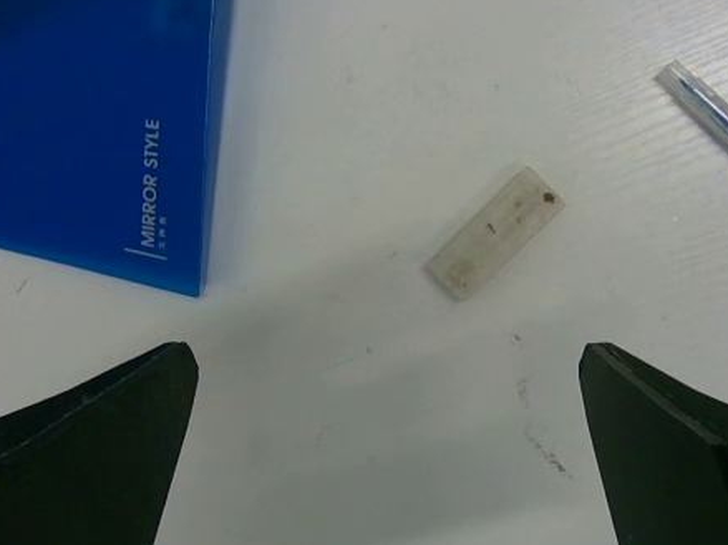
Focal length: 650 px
Q: If you push the pale eraser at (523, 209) toward the centre of the photo, on which side of it are you, left or right?
A: right
Q: In a per-half count of items, which half's total, right or left, does the pale eraser add to?
A: right
